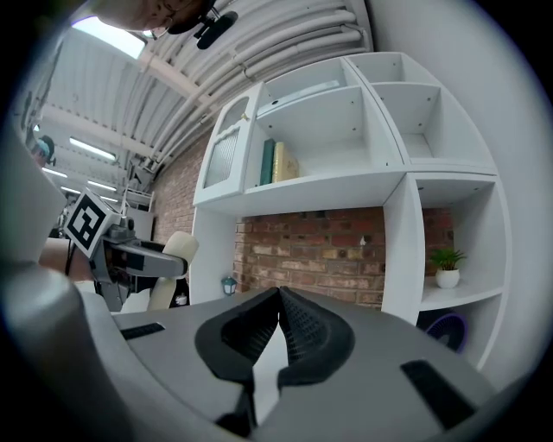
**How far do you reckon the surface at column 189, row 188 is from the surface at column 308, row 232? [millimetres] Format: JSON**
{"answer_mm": 1403}

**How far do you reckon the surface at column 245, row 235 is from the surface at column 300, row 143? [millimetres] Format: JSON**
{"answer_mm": 592}

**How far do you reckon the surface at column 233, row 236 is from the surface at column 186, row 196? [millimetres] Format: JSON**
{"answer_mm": 1063}

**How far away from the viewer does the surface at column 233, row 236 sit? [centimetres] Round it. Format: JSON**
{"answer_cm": 72}

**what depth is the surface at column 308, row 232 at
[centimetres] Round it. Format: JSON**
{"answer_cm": 61}

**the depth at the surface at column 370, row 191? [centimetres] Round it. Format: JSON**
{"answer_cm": 31}

